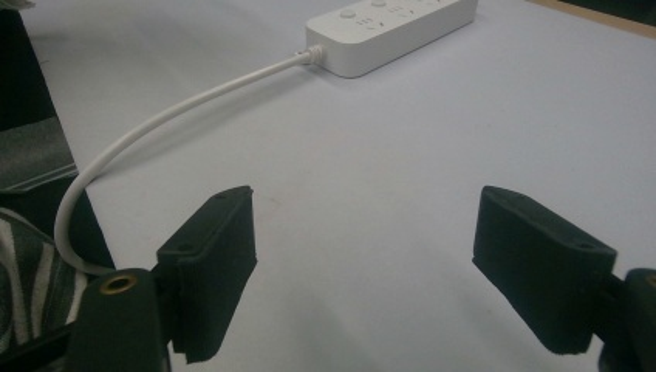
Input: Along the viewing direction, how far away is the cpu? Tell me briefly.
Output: I'd need a view that shows the cpu, and this one doesn't.
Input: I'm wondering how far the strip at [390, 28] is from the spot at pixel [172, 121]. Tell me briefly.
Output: 194 mm
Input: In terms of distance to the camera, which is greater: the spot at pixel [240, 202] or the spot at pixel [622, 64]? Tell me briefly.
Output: The spot at pixel [622, 64] is the more distant one.
